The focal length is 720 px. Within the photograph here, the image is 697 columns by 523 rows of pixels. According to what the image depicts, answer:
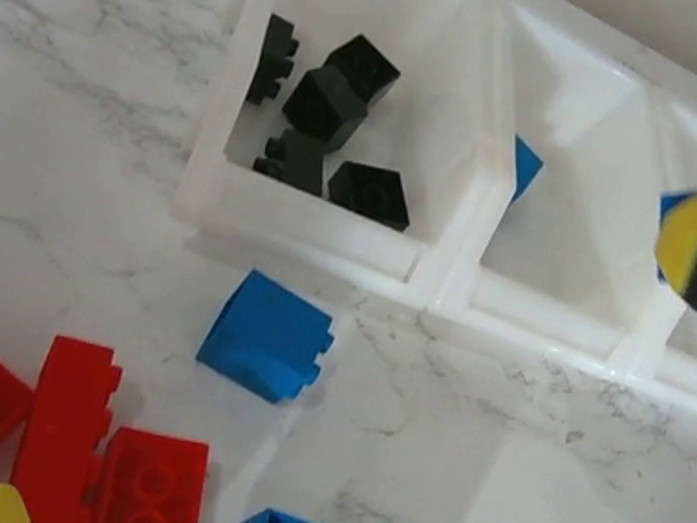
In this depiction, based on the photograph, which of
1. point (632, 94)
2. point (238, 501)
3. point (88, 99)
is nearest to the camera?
point (238, 501)

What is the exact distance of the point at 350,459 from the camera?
300 mm

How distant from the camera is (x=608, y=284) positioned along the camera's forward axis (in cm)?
38.6

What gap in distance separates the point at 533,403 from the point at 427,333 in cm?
7.0

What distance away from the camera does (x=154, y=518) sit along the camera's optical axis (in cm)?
23.2

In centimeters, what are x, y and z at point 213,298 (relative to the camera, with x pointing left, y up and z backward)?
(5.7, -1.6, -30.7)

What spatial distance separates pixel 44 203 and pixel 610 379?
28.1cm

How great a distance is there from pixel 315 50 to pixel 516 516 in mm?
271

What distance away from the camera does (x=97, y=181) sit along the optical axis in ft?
1.007

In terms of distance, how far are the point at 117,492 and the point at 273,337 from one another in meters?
0.078

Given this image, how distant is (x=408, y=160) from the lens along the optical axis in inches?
14.94

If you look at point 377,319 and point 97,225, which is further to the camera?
point 377,319

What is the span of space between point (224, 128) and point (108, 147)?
7.0 centimetres

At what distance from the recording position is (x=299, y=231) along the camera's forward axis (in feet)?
0.977

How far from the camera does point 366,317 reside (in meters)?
0.342

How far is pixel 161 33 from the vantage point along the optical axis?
365 millimetres

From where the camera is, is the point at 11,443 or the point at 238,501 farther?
the point at 238,501

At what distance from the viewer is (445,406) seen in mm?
338

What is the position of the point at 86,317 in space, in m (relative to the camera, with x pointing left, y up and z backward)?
(0.099, -0.022, -0.276)

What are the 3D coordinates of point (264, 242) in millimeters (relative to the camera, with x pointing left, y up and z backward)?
(34, 7, -297)

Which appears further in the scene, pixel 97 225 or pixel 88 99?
pixel 88 99

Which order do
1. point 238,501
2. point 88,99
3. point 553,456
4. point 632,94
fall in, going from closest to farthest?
1. point 238,501
2. point 88,99
3. point 553,456
4. point 632,94

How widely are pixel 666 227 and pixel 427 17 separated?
0.218 meters
